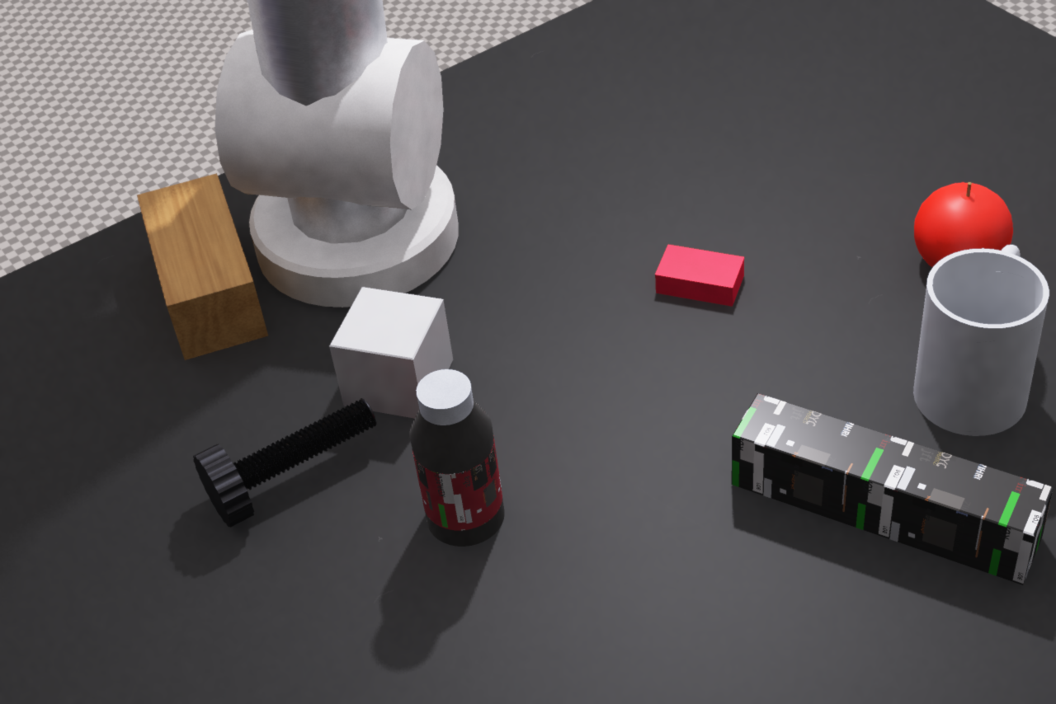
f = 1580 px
pixel 233,316 distance from the block seen at 700,274 ... 310 millimeters
the block seen at 700,274 vs the mug seen at 975,357 closest ... the mug
3D dist the bottle seen at 455,461 to the mug seen at 975,357 ... 303 millimeters
farther one between the box seen at 891,487 and pixel 216,52 ... pixel 216,52
the bottle seen at 455,461 depth from viewpoint ... 867 millimeters
pixel 648,288 distance to camera ... 1064 millimeters
pixel 233,316 depth estimate ... 1040 millimeters
